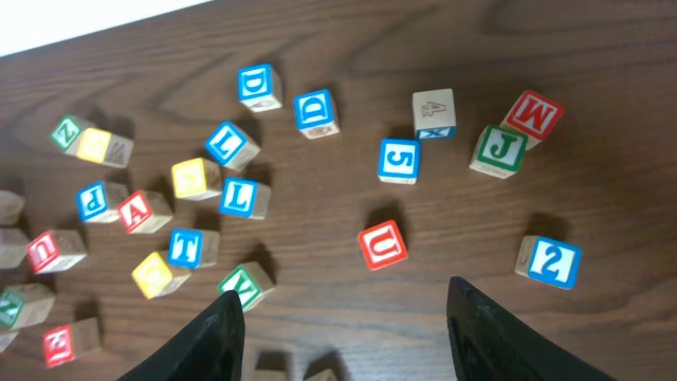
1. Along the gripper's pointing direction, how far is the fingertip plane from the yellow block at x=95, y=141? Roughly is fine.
242 millimetres
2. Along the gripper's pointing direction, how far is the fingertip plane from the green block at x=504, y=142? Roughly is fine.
172 millimetres
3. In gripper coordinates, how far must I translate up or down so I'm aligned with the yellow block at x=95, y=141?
down: 23 millimetres
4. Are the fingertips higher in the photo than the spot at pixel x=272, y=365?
yes
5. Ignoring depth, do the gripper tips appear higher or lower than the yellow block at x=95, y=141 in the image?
lower
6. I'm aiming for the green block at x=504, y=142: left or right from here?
right
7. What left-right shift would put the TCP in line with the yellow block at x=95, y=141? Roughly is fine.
left: 231 millimetres
